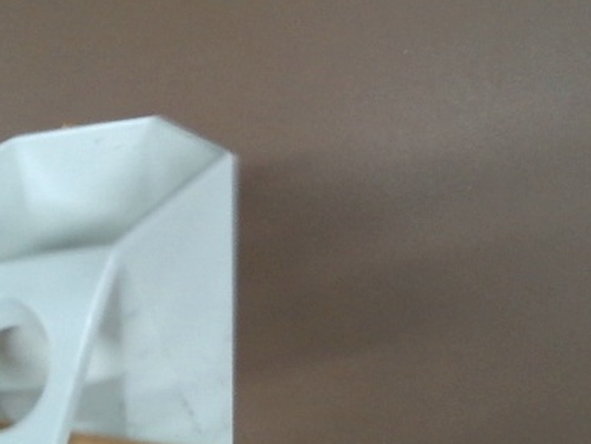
Q: How much farther off is the surface at (313,103) than the surface at (20,163) (millimetres)?
A: 238 mm
Q: How much farther off is the surface at (92,139) than the surface at (46,354) (millimetres)?
A: 52 mm
Q: How much farther off is the surface at (344,392) than the surface at (28,263) (millimetres)?
A: 284 mm
Q: Is the surface at (404,174) less than 800 mm out from the lens? True or false?
A: true
